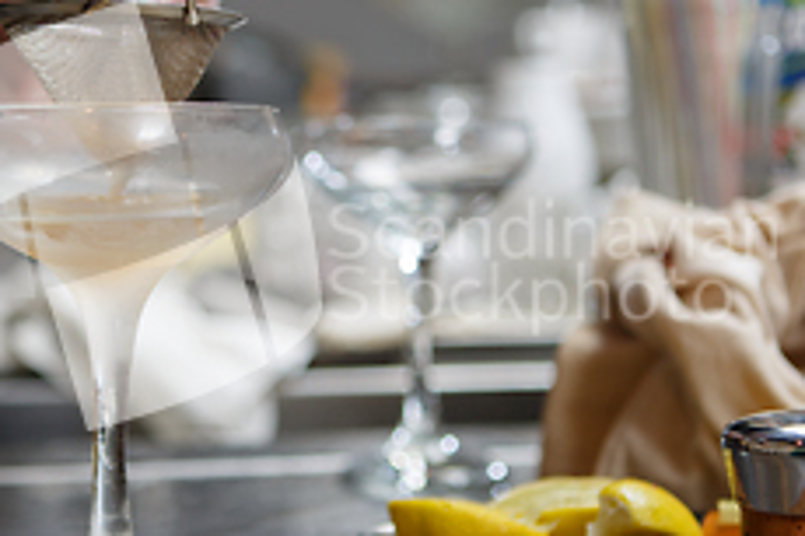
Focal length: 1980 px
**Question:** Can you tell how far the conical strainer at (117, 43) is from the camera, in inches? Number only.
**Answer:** 21.2

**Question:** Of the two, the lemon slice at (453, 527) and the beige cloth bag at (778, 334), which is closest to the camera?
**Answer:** lemon slice

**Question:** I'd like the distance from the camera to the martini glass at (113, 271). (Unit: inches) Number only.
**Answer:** 21.3

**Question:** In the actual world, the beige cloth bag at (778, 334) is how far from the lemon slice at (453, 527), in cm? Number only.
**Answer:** 18.0

